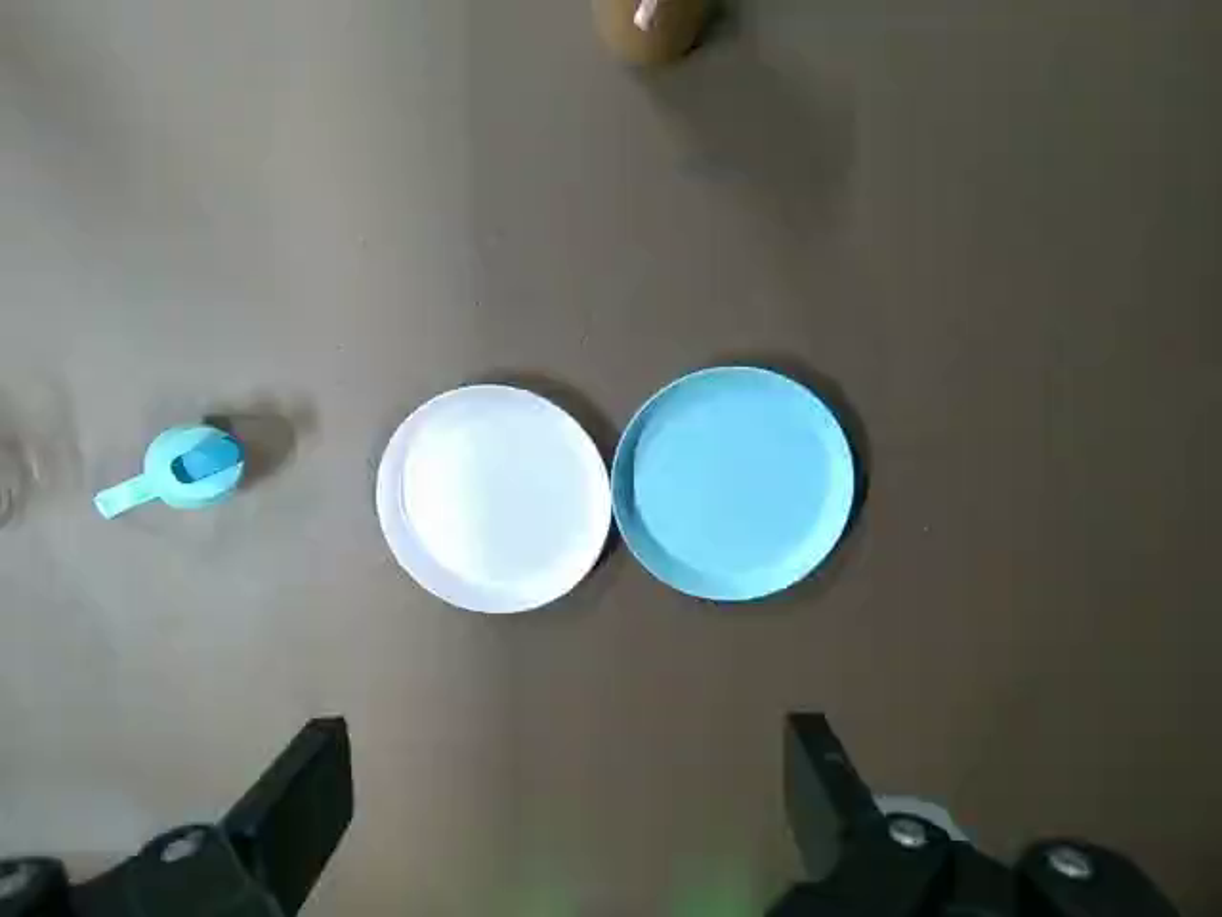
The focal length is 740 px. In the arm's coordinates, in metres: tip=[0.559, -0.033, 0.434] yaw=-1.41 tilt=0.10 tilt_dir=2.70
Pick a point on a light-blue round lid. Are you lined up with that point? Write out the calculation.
Light-blue round lid: at (732, 472)
Going straight down, the gripper lands at: (635, 425)
Gap right in the image ≈ 0.074 m
Gap up in the image ≈ -0.039 m
Image right, in the arm's axes = (cos(yaw), sin(yaw)) = (cos(-1.41), sin(-1.41)) = (0.160, -0.987)
Image up, in the arm's axes = (-sin(yaw), cos(yaw)) = (0.987, 0.160)
Move = gap right * image right + gap up * image up = 0.074 * (0.160, -0.987) + (-0.039) * (0.987, 0.160) = (-0.027, -0.079) m
Target = tip + move = (0.559, -0.033) + (-0.027, -0.079) = (0.532, -0.112) m
Length of the move = sqrt((-0.027)^2 + (-0.079)^2) = 0.083 m
Lined up (within 0.02 m)? 0.083 >= 0.02, so no
